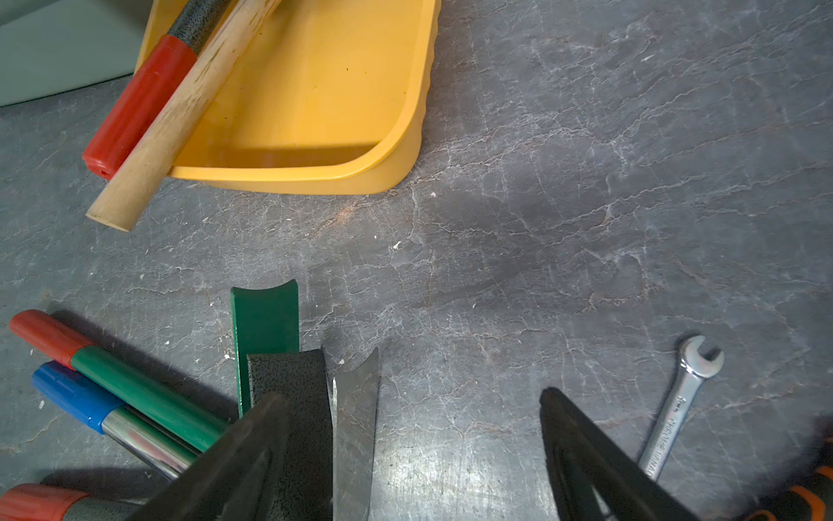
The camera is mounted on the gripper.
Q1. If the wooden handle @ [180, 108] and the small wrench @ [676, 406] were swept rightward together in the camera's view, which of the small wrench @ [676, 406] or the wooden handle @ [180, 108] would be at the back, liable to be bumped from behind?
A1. the wooden handle

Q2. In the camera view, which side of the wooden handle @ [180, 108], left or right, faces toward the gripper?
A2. right

